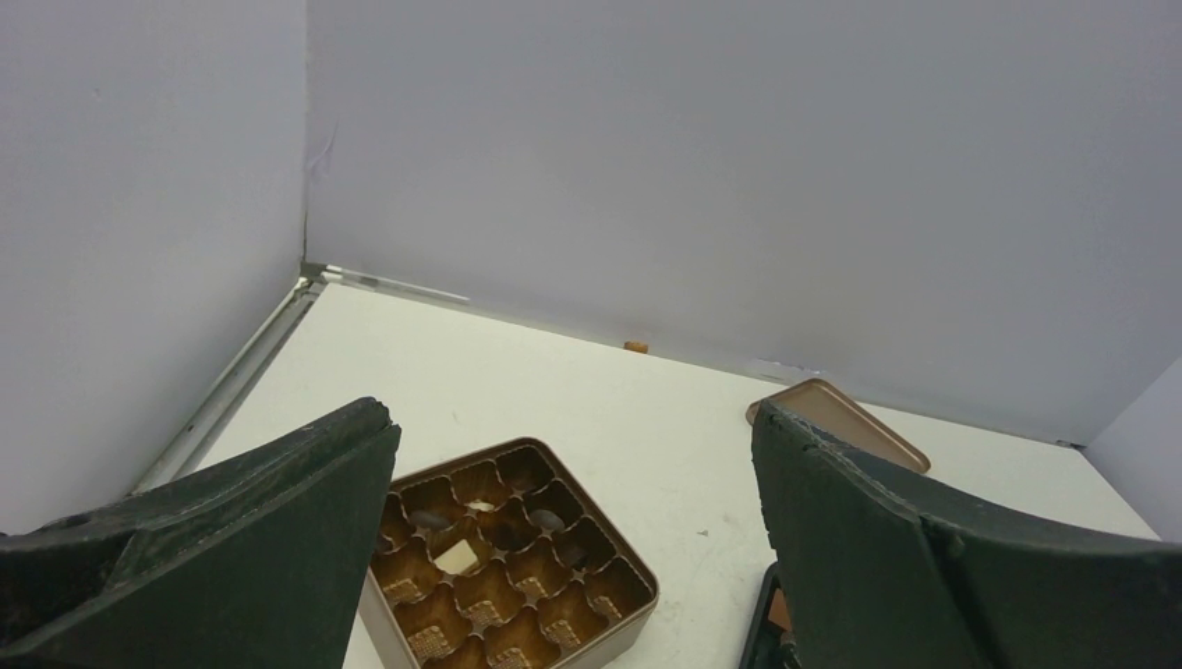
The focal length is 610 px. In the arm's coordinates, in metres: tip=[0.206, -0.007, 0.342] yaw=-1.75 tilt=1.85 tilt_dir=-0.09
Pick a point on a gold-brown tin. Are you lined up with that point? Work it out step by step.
Gold-brown tin: at (630, 613)
Going straight down, the gripper lands: below the picture
Gap right in the picture ~ 0.113 m
Gap up in the picture ~ 0.130 m
Picture right, in the arm's axes = (cos(yaw), sin(yaw)) = (cos(-1.75), sin(-1.75)) = (-0.178, -0.984)
Picture up, in the arm's axes = (-sin(yaw), cos(yaw)) = (0.984, -0.178)
Move = gap right * picture right + gap up * picture up = 0.113 * (-0.178, -0.984) + 0.130 * (0.984, -0.178) = (0.108, -0.134) m
New position = tip + move = (0.206, -0.007) + (0.108, -0.134) = (0.314, -0.141) m
Length of the move = sqrt(0.108**2 + (-0.134)**2) = 0.172 m
Lined up (within 0.02 m)? 0.172 >= 0.02, so no
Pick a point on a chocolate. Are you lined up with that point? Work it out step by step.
Chocolate: at (455, 556)
Going straight down, the gripper lands: below the picture
Gap right in the picture ~ -0.015 m
Gap up in the picture ~ 0.171 m
Picture right, in the arm's axes = (cos(yaw), sin(yaw)) = (cos(-1.75), sin(-1.75)) = (-0.178, -0.984)
Picture up, in the arm's axes = (-sin(yaw), cos(yaw)) = (0.984, -0.178)
Move = gap right * picture right + gap up * picture up = -0.015 * (-0.178, -0.984) + 0.171 * (0.984, -0.178) = (0.171, -0.016) m
New position = tip + move = (0.206, -0.007) + (0.171, -0.016) = (0.377, -0.023) m
Length of the move = sqrt(0.171**2 + (-0.016)**2) = 0.172 m
Lined up (within 0.02 m)? 0.172 >= 0.02, so no
